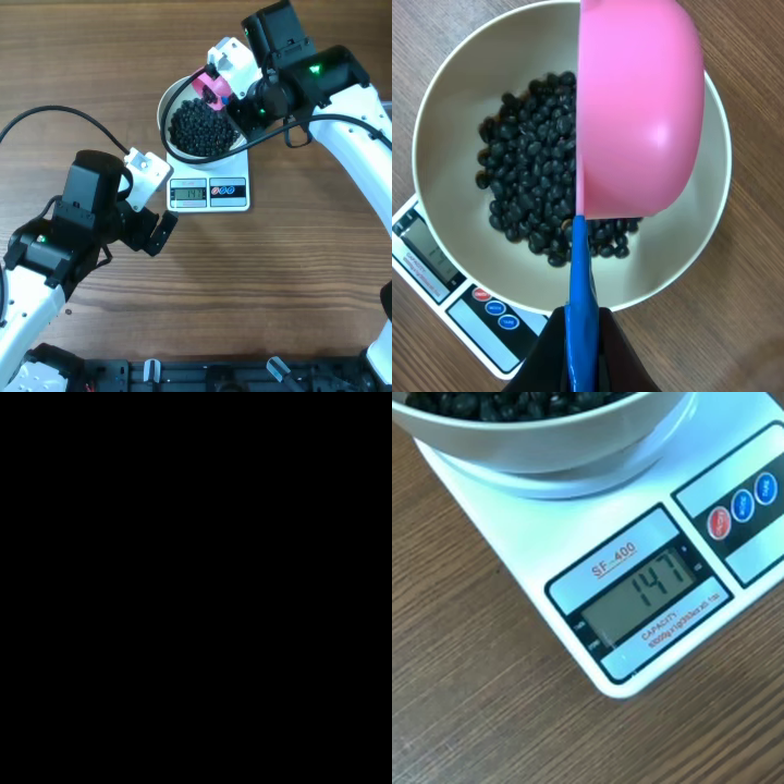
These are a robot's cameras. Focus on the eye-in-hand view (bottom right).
Q1. What depth would a depth sensor at the camera report for the smooth plastic scale @ [528, 523]? Report lengths in cm. No need to be exact.
A1. It's 25 cm away.

Q2. What depth would a depth sensor at the camera report for the point at [620, 744]? Report lengths in cm. No need to be exact.
A2. It's 24 cm away.

Q3. What depth would a depth sensor at the camera report for the display @ [649, 597]? Report lengths in cm. No need to be exact.
A3. It's 24 cm away.

Q4. What depth would a depth sensor at the camera report for the point at [596, 568]? Report lengths in cm. No need to be exact.
A4. It's 24 cm away.

Q5. What depth would a depth sensor at the camera report for the point at [773, 639]? Report lengths in cm. No need to be exact.
A5. It's 25 cm away.

